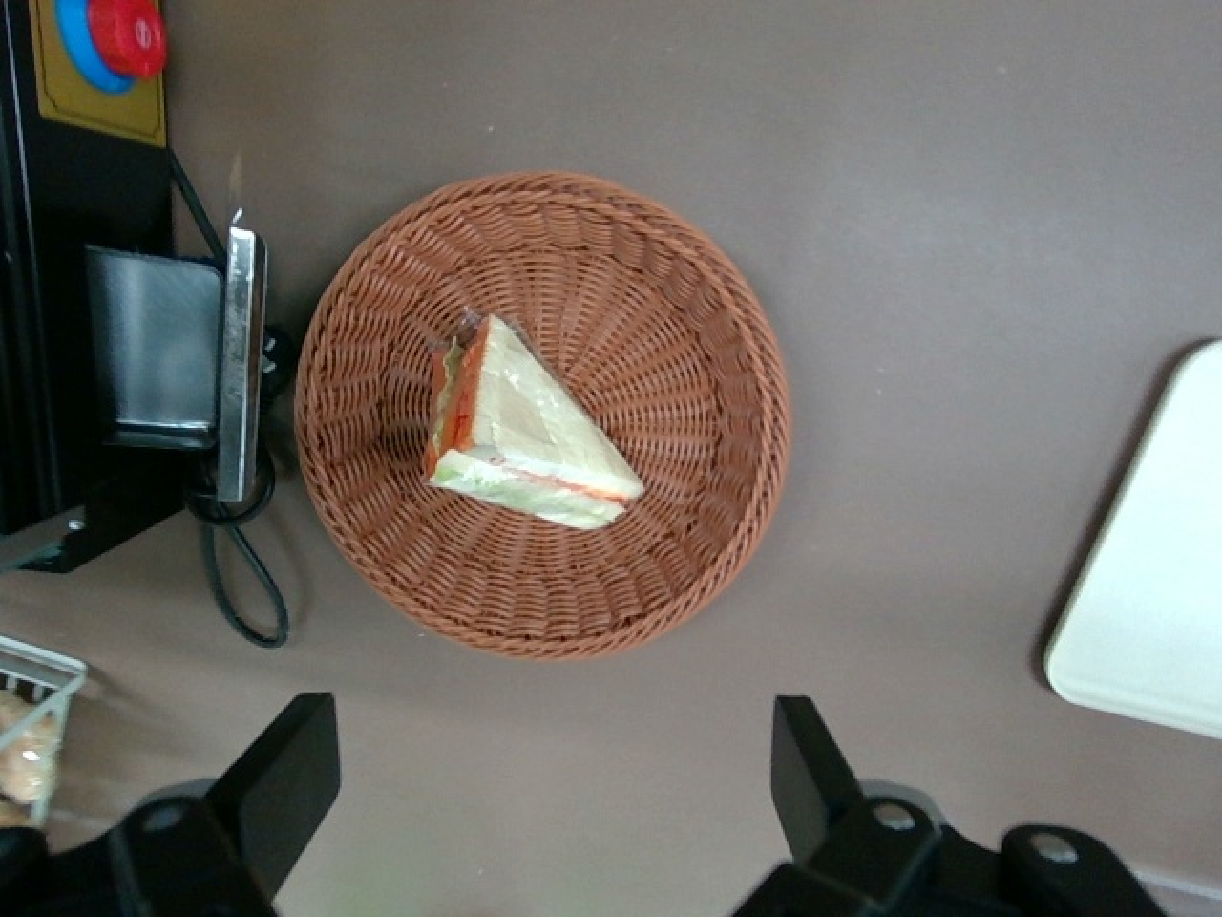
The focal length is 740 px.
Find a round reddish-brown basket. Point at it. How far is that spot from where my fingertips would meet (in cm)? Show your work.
Where the fingertips would meet: pixel (561, 705), depth ≈ 16.3 cm
Round reddish-brown basket: pixel (688, 365), depth ≈ 46.1 cm
Forward = object depth − fingertip depth = 46.1 − 16.3 = 29.8 cm
Right of the fingertips ≈ 5.7 cm
Down from the fingertips ≈ -11.6 cm
Straight-line distance = √(forward² + right² + down²) = √(29.8² + 5.7² + (-11.6)²) = 32.5 cm
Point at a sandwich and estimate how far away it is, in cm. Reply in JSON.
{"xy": [520, 436], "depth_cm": 38.5}
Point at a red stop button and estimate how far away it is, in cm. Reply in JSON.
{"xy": [115, 35], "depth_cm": 36.0}
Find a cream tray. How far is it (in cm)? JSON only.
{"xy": [1156, 595], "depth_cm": 50.9}
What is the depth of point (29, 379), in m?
0.359
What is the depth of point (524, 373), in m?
0.420
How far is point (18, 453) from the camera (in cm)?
36.1
